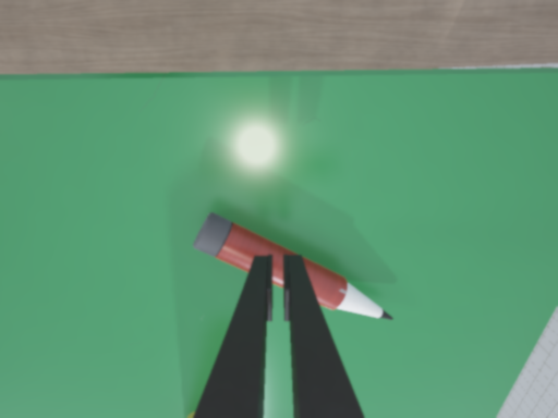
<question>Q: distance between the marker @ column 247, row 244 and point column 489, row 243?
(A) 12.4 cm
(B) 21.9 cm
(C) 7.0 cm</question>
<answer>A</answer>
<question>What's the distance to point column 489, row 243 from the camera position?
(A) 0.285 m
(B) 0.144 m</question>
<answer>B</answer>
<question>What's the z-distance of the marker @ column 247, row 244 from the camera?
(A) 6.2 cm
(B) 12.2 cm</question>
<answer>B</answer>
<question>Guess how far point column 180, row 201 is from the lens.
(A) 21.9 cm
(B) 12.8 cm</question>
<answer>B</answer>
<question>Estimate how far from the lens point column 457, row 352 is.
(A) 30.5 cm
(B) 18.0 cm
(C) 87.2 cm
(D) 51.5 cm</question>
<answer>B</answer>
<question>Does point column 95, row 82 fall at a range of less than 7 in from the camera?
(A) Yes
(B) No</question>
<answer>A</answer>
